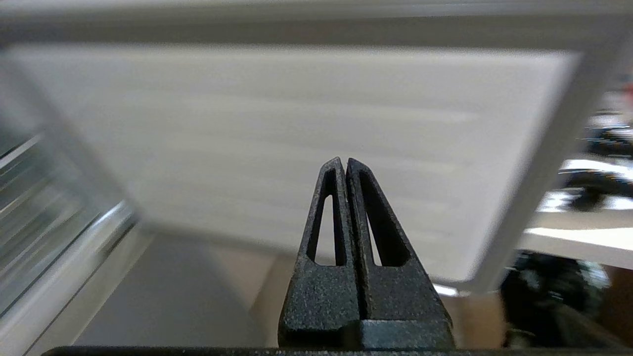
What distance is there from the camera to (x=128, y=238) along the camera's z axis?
1.852 ft

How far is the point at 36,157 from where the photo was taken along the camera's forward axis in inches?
17.71

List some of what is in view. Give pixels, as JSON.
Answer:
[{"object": "open door", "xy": [296, 138]}]

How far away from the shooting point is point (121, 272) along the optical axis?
0.550m

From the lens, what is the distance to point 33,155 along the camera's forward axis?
44.6 centimetres

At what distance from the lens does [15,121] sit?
42.4 centimetres

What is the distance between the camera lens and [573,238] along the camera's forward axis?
0.386 m

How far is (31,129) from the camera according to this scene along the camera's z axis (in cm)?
44.5

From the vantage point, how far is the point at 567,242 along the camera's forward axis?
1.280ft
